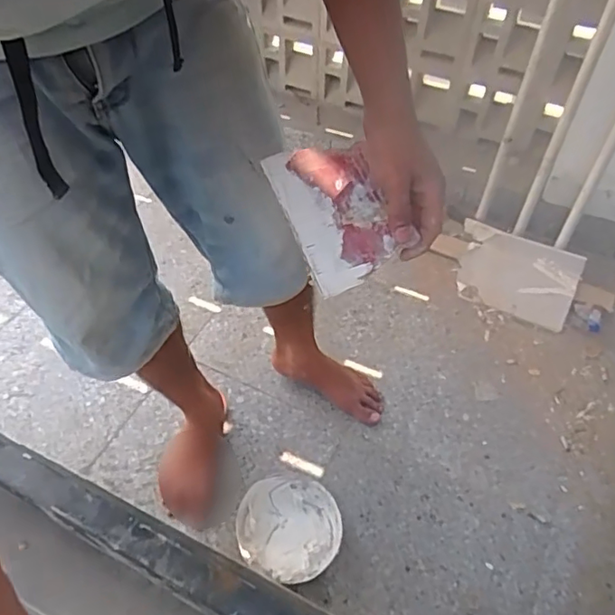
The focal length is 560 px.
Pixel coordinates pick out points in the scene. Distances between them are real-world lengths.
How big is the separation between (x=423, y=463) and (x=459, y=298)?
0.421m

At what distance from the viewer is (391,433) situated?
1.079 meters

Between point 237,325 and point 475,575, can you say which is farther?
point 237,325

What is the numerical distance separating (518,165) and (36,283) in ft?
3.933

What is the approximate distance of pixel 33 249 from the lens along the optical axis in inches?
23.41

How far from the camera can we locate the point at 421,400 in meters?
1.127

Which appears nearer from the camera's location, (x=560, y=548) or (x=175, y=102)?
(x=175, y=102)

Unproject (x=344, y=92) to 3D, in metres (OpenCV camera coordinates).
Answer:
(0.102, -0.600, 1.557)

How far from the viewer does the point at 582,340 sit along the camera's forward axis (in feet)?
3.990

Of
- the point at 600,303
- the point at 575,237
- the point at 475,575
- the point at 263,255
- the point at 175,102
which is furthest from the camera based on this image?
the point at 575,237

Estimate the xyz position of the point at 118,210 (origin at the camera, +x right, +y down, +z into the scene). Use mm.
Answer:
(-227, -116, 667)

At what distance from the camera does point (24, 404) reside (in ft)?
3.598

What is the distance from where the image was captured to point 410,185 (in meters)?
0.528

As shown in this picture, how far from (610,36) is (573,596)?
3.321ft

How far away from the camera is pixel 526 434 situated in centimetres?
107.8

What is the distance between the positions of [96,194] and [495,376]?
0.872 metres

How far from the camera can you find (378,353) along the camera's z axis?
120.1cm

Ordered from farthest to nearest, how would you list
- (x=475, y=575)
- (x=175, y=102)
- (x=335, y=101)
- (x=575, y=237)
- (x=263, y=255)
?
(x=335, y=101) > (x=575, y=237) > (x=475, y=575) > (x=263, y=255) > (x=175, y=102)

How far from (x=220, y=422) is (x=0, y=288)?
630 millimetres

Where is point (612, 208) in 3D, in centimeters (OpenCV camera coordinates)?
(71.0, -23.0, 129.6)

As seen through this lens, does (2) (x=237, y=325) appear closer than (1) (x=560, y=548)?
No

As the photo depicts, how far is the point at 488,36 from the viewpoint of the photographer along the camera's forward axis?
4.477ft

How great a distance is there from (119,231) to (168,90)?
0.613ft
